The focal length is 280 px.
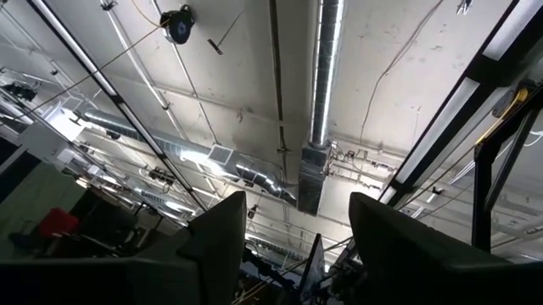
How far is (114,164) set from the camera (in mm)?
5257

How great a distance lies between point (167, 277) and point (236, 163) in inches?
149.75

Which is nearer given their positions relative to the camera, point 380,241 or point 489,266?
point 489,266

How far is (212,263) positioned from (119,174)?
594.4 centimetres

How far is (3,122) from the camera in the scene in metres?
3.868

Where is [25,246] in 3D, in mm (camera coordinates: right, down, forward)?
(-3393, 1254, 3709)

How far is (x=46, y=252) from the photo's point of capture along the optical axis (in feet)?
12.334

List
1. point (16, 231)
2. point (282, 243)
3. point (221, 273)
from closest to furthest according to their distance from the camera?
point (221, 273), point (16, 231), point (282, 243)

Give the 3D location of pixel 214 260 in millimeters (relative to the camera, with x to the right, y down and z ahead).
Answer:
(-14, 25, 64)

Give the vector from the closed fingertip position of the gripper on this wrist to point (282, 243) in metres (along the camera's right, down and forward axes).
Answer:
(0.175, 1.802, 5.538)

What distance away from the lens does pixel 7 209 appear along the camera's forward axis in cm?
380.5

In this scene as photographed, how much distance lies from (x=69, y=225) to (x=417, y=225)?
5152 millimetres

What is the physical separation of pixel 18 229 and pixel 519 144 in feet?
17.480

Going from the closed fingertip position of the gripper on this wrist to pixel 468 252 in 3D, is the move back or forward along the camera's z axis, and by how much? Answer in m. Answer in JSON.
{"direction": "back", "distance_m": 0.049}

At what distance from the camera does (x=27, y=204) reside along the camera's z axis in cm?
396.5

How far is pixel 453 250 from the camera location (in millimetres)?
61

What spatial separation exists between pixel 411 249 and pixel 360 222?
0.028 metres

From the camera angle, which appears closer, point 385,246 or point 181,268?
point 181,268

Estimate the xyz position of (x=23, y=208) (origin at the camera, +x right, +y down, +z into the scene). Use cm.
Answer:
(-361.0, 77.5, 391.6)

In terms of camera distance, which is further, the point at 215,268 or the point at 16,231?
the point at 16,231

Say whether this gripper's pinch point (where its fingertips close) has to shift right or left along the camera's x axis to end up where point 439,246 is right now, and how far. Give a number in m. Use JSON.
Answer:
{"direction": "right", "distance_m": 0.028}

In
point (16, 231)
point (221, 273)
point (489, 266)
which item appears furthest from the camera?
point (16, 231)

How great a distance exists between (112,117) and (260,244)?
11.466 ft

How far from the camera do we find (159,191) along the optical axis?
541.1 cm

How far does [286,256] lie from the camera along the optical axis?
550.4 cm

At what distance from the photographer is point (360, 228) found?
9.3 cm

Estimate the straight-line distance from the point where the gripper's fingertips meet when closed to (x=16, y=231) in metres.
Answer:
5.213
